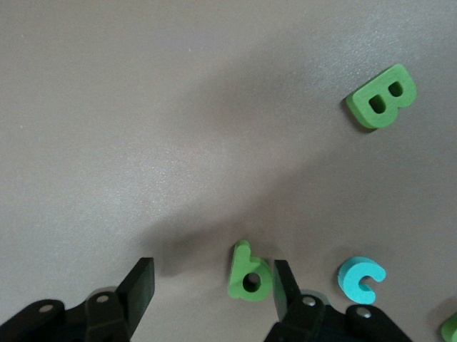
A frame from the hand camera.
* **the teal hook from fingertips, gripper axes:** 9 cm to the right, 0 cm down, 0 cm back
